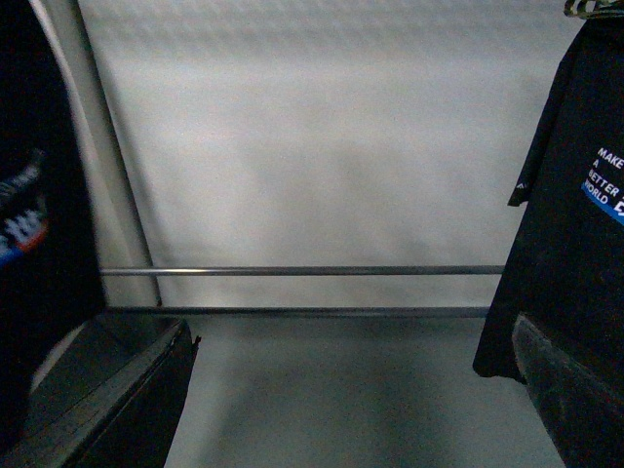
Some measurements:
Q1. Am I right that the surface at (544,223) is closer to the camera than the surface at (548,408), or not? Answer yes or no.
A1. no

Q2. Now find how far the surface at (542,396) is from the surface at (582,412).
A2. 1.2 centimeters

Q3. In the actual world, the surface at (120,204) is how far from the surface at (548,408)?
A3. 136.5 centimeters

